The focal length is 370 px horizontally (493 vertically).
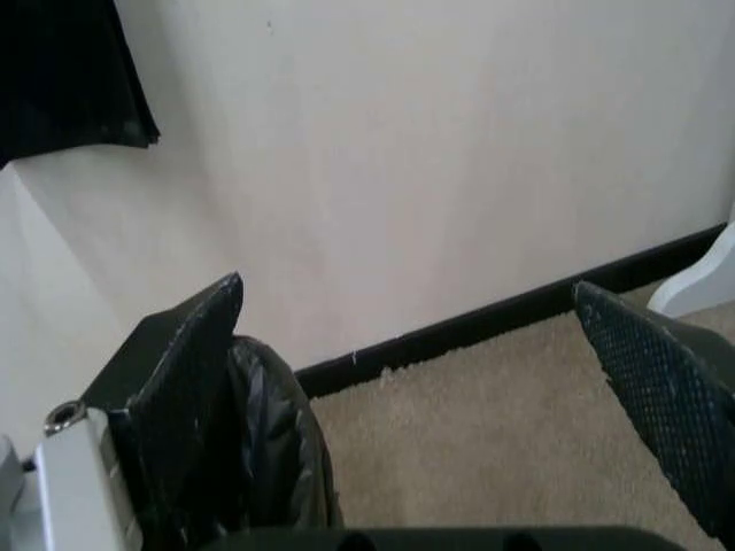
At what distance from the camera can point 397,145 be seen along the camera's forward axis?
485mm

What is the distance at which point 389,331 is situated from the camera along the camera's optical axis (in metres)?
0.611

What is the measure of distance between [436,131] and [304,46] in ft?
0.594

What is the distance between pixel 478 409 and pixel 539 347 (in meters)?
0.132

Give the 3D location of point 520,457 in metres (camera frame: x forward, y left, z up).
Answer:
(0.497, -0.212, -0.184)

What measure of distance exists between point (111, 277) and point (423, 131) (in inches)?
18.05

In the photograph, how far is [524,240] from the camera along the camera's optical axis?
1.839 ft

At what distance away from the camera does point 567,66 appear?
459mm

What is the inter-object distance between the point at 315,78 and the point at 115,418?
1.386 feet

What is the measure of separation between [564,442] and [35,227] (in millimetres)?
734

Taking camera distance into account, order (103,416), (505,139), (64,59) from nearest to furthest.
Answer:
(103,416) < (64,59) < (505,139)

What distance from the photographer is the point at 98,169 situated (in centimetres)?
46.4

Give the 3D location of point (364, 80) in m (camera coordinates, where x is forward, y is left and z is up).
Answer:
(0.448, -0.002, 0.176)

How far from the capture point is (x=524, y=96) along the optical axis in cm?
47.2

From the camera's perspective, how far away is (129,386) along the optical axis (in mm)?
75

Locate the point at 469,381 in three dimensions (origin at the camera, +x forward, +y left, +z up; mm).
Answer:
(590, -168, -127)

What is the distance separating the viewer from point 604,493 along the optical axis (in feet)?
1.466

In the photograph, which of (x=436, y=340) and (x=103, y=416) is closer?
(x=103, y=416)

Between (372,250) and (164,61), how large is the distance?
12.32 inches

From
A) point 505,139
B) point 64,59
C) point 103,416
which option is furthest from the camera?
point 505,139

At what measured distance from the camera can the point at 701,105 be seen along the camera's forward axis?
1.620ft

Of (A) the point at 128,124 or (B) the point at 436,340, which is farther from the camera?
(B) the point at 436,340

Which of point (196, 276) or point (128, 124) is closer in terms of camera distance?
point (128, 124)
